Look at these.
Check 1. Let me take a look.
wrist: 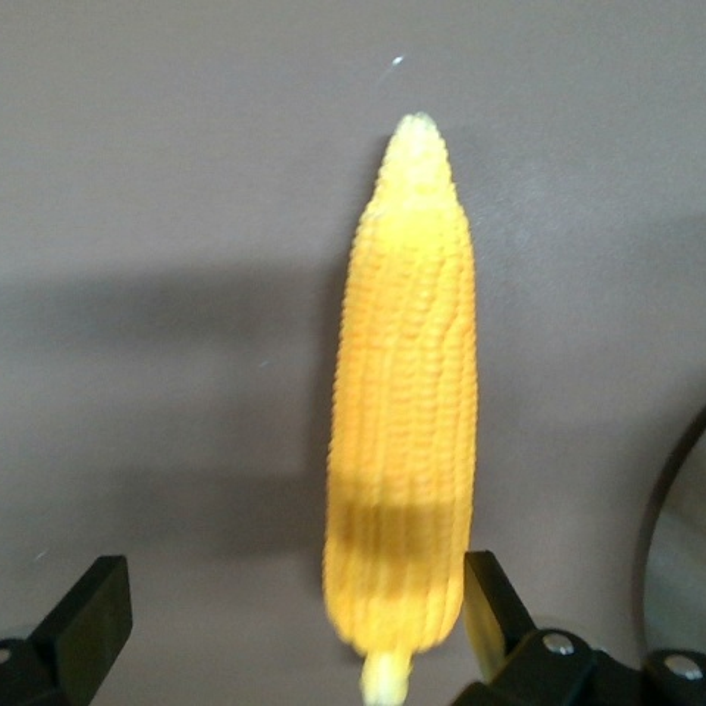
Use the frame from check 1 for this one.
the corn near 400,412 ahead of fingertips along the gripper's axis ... 1.2 cm
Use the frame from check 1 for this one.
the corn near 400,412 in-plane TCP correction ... right 3.0 cm; up 4.2 cm
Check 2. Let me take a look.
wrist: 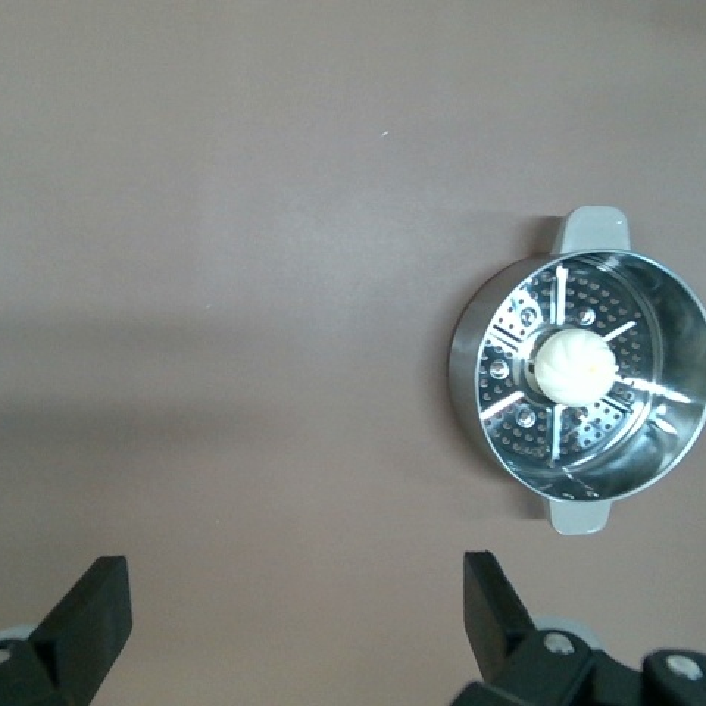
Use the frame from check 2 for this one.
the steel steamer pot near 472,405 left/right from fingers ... right 13.8 cm
